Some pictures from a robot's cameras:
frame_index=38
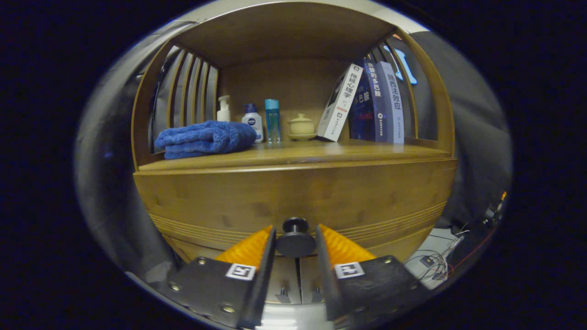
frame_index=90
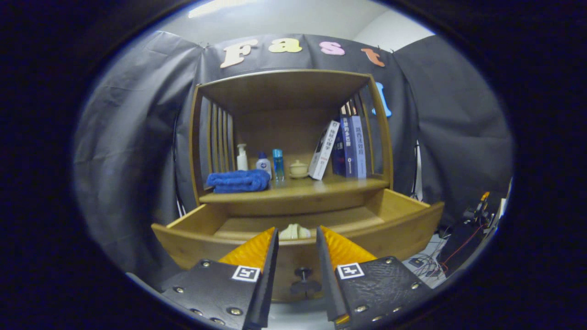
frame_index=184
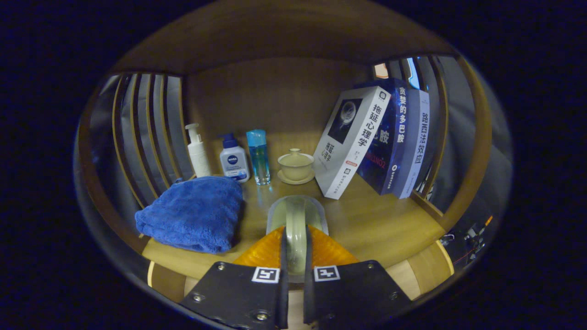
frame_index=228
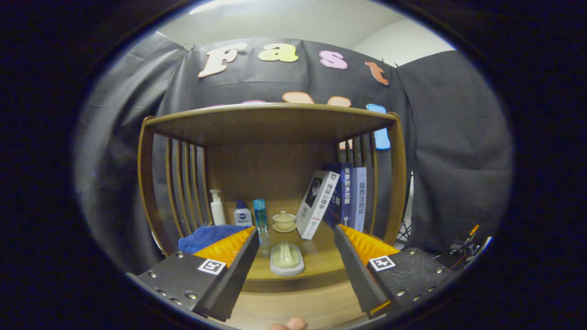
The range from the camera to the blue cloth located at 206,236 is 31.7 cm.
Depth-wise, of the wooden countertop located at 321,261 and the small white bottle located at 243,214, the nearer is the wooden countertop.
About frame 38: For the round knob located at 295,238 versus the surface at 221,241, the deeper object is the surface at 221,241.
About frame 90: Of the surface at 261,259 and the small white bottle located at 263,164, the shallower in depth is the surface at 261,259.
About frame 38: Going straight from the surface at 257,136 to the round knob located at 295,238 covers 37.5 cm.
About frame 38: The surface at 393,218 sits 15.1 cm from the camera.
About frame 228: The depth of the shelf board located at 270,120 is 29.4 cm.
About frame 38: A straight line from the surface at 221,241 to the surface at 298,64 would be 61.5 cm long.
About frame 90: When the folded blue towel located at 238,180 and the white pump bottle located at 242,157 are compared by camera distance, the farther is the white pump bottle.
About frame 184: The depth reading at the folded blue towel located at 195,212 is 16.7 cm.
